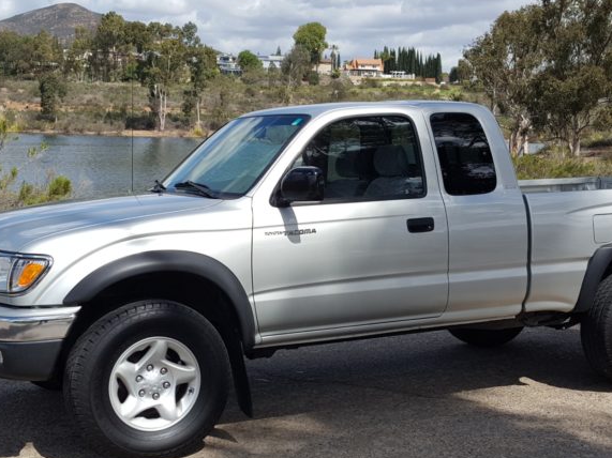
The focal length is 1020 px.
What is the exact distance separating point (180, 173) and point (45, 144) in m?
6.88

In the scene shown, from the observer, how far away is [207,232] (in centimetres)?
547

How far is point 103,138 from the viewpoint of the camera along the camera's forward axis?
76.9 ft

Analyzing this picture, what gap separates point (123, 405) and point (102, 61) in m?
24.1

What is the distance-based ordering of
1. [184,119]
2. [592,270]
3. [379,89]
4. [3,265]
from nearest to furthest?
[3,265], [592,270], [184,119], [379,89]

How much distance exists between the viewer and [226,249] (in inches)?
216

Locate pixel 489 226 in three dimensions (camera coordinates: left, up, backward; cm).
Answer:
(-112, 2, -624)

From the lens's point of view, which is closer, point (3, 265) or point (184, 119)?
point (3, 265)

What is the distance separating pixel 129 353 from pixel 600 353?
10.4ft

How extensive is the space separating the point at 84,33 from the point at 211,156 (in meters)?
26.7

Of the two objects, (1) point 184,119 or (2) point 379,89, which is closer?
(1) point 184,119

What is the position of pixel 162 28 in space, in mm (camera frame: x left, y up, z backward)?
(3352, 4692, -23786)

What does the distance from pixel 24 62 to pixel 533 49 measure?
25.6 metres

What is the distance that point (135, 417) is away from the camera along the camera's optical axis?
17.4 feet

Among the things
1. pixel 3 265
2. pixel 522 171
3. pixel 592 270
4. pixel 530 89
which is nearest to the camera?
pixel 3 265

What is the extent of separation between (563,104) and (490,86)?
12.2ft

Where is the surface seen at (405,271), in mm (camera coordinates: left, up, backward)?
(-585, -248, -5980)

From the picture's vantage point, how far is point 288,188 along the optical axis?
219 inches

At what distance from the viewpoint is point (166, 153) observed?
52.8ft

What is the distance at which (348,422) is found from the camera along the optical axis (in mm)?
6088

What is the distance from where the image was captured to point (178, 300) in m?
5.67

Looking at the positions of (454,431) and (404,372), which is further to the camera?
(404,372)

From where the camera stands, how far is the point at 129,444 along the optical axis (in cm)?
521
